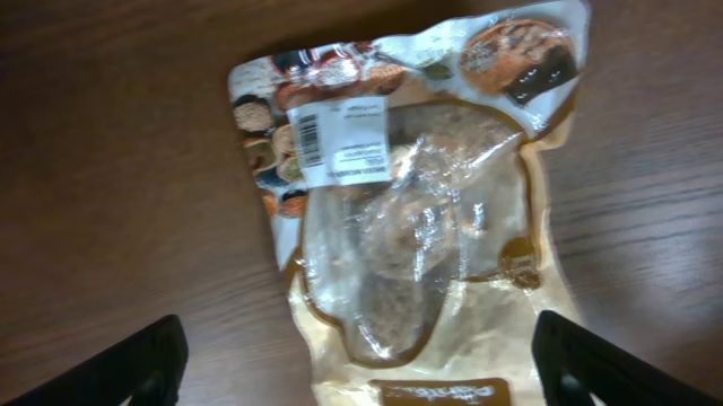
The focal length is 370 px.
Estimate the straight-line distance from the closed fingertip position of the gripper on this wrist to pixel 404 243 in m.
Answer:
0.083

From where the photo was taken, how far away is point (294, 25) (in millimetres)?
181

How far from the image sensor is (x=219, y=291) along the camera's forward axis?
21.6 cm

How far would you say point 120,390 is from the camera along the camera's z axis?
7.0cm

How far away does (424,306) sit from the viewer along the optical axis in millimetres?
176

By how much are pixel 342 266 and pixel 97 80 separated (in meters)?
0.163

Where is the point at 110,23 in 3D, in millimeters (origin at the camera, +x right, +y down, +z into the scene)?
(-129, -93, 186)

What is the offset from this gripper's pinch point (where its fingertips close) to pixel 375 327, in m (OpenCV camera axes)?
(0.008, 0.028, 0.087)

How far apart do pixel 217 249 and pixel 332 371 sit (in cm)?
9.4

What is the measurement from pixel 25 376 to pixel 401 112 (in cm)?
29.3

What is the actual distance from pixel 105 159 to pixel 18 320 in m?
0.126

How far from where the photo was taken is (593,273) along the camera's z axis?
0.659ft

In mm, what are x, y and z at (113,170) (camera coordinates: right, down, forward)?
(-139, -18, 204)

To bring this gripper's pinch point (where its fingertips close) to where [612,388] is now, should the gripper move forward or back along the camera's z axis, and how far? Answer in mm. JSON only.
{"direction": "back", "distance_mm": 28}

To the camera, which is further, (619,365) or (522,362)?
(522,362)

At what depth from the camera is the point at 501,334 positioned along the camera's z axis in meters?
0.169

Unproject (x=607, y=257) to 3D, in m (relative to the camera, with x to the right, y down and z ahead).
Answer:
(0.134, 0.030, 0.198)

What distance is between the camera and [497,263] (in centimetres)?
16.8

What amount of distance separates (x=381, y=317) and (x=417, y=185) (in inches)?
2.67

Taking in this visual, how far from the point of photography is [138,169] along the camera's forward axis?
0.665 ft

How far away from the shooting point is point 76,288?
22.2 centimetres

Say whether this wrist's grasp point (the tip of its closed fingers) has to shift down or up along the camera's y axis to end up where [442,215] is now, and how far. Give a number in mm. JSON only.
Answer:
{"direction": "up", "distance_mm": 28}

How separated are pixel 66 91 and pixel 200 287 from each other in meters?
0.129

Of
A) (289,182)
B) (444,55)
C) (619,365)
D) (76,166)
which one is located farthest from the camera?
(76,166)

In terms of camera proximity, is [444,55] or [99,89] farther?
[99,89]

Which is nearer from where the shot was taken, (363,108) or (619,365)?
(619,365)

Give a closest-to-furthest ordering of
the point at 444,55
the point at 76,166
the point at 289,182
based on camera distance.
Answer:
the point at 444,55
the point at 289,182
the point at 76,166
